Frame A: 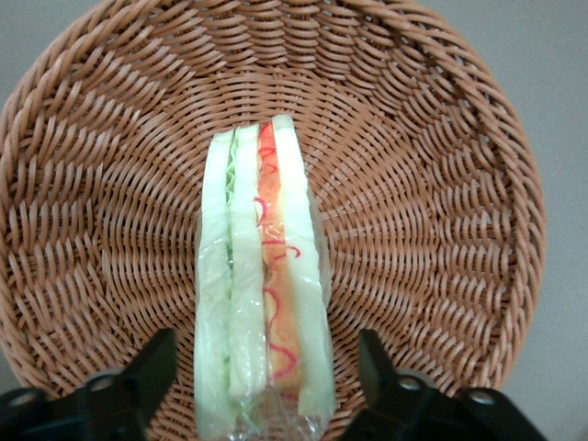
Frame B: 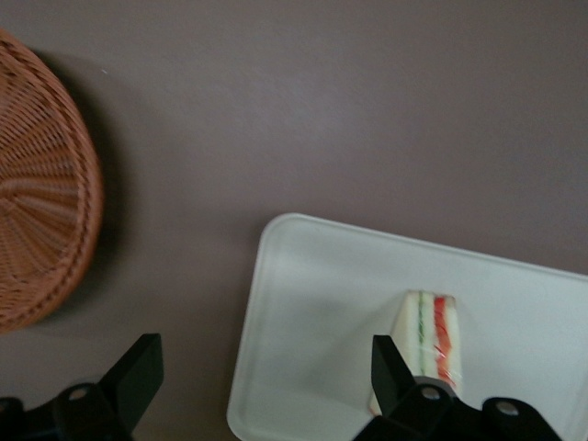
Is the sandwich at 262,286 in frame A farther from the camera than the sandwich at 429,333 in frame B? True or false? false
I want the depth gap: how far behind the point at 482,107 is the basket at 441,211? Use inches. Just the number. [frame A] 2.0
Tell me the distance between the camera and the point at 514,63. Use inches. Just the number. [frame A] 8.9
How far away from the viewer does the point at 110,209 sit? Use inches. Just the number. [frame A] 8.6
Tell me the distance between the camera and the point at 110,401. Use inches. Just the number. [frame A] 3.9
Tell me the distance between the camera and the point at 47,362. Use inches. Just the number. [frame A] 7.6
